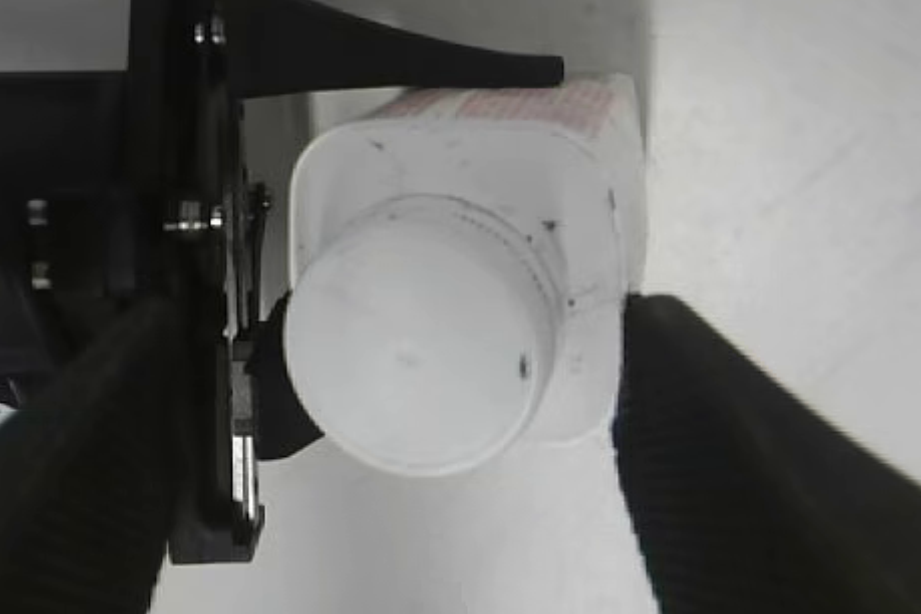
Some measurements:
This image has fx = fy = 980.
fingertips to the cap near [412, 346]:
1.4 cm
